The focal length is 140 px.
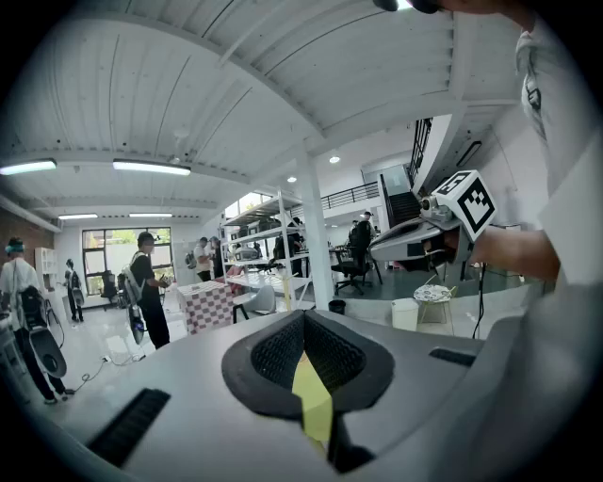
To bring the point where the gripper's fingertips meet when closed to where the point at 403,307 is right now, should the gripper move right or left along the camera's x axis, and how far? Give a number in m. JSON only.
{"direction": "right", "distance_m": 1.064}

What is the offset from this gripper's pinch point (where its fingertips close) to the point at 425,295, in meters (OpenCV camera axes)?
(1.289, 0.536, 1.053)

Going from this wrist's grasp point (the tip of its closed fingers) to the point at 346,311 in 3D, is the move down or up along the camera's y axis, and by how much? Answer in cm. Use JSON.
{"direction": "down", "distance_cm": 103.5}

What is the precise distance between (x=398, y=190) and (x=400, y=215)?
2.30 meters

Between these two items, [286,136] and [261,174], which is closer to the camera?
[286,136]

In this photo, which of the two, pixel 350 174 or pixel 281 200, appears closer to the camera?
pixel 281 200

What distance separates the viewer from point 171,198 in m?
3.04

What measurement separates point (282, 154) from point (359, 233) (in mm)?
1989

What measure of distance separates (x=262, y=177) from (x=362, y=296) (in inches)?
112.83

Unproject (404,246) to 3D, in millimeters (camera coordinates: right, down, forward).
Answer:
(138, 9, 168)

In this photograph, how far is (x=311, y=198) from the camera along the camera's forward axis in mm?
2104

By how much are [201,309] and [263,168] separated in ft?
8.93

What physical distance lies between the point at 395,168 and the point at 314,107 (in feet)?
25.28

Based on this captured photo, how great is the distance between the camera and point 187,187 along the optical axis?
9.288 ft

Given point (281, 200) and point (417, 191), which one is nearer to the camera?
point (281, 200)

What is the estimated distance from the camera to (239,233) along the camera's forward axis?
2.75 metres

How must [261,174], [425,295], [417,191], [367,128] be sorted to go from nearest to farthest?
[425,295] < [367,128] < [261,174] < [417,191]

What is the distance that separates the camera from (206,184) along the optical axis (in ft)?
9.61

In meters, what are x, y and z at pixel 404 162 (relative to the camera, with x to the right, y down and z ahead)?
(5.682, -4.285, 6.306)

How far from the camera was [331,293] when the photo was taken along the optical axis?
2122 mm

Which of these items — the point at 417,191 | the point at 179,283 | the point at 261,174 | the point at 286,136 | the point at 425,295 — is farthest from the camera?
the point at 417,191

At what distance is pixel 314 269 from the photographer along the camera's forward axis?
2.12m

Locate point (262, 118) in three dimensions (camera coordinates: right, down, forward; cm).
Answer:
(-53.7, -164.3, 153.7)

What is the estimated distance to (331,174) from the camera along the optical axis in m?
8.09

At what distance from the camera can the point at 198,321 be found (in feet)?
4.53

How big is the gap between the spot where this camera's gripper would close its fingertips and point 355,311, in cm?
218.8

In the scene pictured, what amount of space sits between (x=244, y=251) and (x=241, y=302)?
1.17 m
